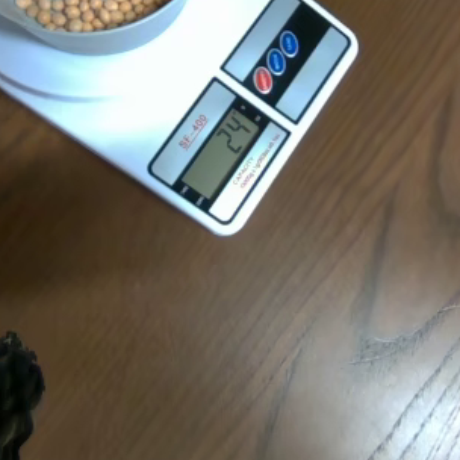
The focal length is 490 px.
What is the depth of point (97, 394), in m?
0.265
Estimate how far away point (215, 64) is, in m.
0.283
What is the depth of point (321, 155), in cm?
30.7
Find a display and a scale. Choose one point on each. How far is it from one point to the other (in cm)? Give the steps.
Display: at (235, 132), depth ~ 28.2 cm
Scale: at (192, 108), depth ~ 27.7 cm
Offset across the image ~ 2.7 cm
Depth offset = 28.2 - 27.7 = 0.5 cm
Straight-line distance = sqrt(offset across the image**2 + depth offset**2) = sqrt(2.7**2 + 0.5**2) = 2.7 cm
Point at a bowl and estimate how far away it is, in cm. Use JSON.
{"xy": [132, 34], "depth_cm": 22.4}
